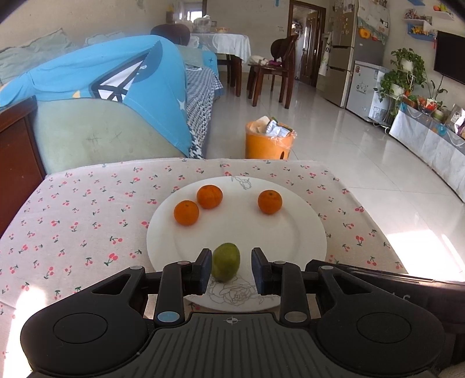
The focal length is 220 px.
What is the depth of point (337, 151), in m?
1.319
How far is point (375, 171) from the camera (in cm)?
117.0
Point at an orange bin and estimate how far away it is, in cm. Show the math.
Location: (260, 146)
Endpoints: (245, 140), (293, 142)
Size in the image = sqrt((293 - 245)**2 + (142 - 140)**2) = 48 px
True size ~ 17.8 cm
Depth = focal length * true size / size in the image = 220 * 17.8 / 48 = 81.6 cm
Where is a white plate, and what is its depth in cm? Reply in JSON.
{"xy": [291, 235], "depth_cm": 25.0}
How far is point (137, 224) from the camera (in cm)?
25.8
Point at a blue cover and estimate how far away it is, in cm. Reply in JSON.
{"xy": [141, 72], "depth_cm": 27.0}
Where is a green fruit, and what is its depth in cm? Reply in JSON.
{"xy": [226, 256], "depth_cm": 17.7}
